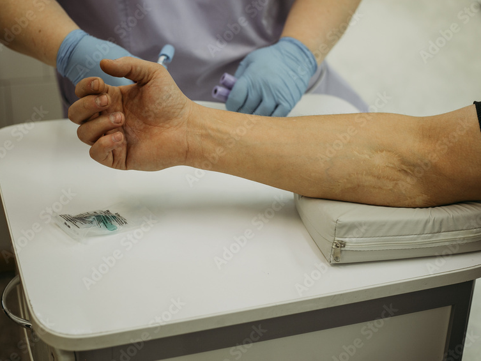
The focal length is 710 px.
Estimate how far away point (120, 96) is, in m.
0.885
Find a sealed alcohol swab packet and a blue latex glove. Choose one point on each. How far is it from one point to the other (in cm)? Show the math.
Sealed alcohol swab packet: pixel (104, 220), depth: about 81.6 cm
Blue latex glove: pixel (272, 79), depth: about 104.0 cm
Offset in the image plane: about 26.5 cm
Depth offset = 104.0 - 81.6 = 22.4 cm
Total distance = sqrt(offset in the image plane^2 + depth offset^2) = sqrt(26.5^2 + 22.4^2) = 34.7 cm
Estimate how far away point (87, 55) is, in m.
0.991
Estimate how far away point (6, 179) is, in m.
0.901
